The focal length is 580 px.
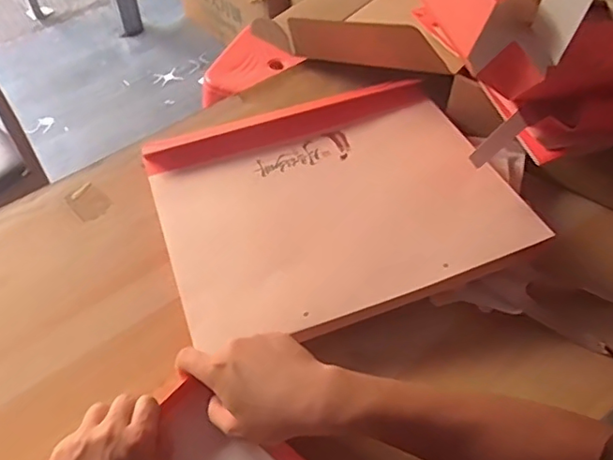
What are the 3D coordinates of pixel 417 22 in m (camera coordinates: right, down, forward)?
(0.151, -0.284, 0.810)

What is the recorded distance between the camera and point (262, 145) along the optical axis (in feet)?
2.40

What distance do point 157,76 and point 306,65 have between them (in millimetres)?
1406

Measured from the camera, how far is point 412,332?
0.59 meters

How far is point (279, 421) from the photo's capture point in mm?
454

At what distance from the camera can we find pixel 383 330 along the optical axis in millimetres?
589

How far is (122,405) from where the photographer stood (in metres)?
0.48

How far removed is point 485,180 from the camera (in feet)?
2.13

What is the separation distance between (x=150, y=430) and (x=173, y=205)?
27.8 cm

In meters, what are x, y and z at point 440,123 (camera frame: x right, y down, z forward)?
(0.163, -0.130, 0.723)

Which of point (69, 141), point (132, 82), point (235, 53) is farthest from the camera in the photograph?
point (132, 82)

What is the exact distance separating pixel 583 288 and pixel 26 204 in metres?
0.63

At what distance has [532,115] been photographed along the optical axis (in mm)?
609

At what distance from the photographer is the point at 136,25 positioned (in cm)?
235.2

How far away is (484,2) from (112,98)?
1787mm

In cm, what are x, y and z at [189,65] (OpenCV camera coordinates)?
(-43.9, -61.8, 217.6)

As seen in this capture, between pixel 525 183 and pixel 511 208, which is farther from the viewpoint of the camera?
pixel 525 183

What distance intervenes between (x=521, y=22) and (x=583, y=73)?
0.478 ft

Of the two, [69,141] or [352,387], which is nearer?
[352,387]

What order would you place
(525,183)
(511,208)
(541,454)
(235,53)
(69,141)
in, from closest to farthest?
(541,454) → (511,208) → (525,183) → (235,53) → (69,141)

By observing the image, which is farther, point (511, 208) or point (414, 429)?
point (511, 208)

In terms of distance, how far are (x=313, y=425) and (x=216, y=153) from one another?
390mm

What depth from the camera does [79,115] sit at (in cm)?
201.4
